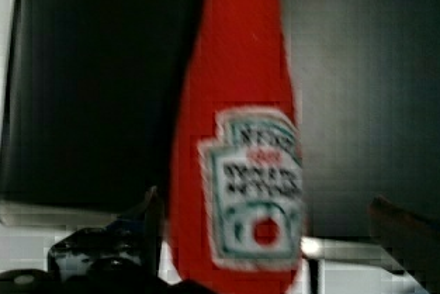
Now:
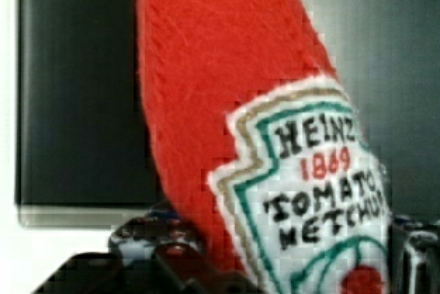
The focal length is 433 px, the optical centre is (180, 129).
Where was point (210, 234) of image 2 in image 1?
moved
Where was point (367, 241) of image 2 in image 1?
moved
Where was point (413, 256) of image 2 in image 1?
moved
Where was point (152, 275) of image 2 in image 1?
on the gripper
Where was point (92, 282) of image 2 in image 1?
on the gripper
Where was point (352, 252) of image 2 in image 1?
moved
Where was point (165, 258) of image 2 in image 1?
on the gripper
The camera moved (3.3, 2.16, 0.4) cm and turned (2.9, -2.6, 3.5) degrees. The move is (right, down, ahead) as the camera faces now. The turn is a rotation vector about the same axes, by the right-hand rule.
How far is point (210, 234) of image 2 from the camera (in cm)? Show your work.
In image 1: it moved, so can't triangulate
Estimated depth ≈ 12.2 cm
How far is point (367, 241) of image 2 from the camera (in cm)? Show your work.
In image 1: it moved, so can't triangulate
Estimated depth ≈ 12.6 cm
